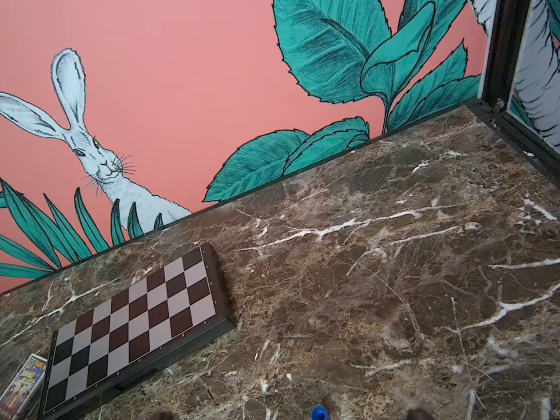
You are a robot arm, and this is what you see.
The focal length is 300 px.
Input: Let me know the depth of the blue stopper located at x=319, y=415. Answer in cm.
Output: 29.6 cm.
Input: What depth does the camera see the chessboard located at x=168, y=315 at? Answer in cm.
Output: 40.8 cm.
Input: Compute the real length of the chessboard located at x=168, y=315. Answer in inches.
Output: 11.1 in.
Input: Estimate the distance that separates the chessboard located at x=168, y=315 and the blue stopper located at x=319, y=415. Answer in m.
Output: 0.234 m.
